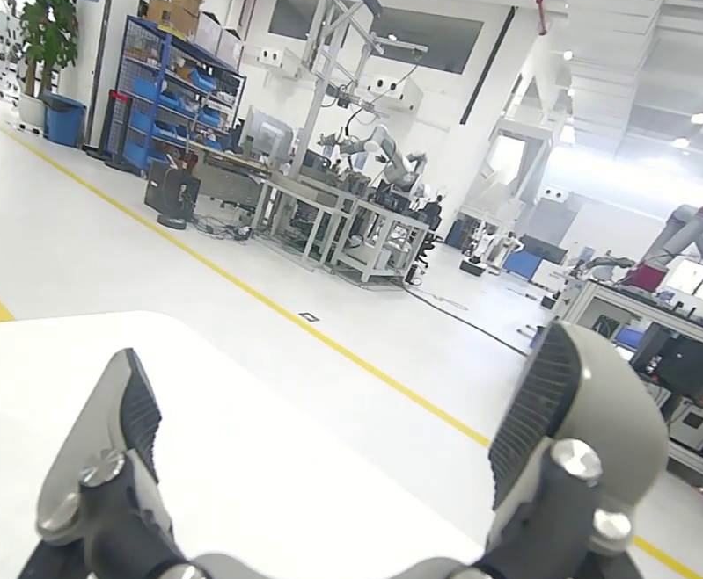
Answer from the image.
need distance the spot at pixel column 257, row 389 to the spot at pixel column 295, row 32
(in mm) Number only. 8020
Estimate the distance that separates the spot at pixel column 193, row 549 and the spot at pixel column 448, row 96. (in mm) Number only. 7680
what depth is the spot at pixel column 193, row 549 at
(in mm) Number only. 259
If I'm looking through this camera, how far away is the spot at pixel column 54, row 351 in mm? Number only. 398
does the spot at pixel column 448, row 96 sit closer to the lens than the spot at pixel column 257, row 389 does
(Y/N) N
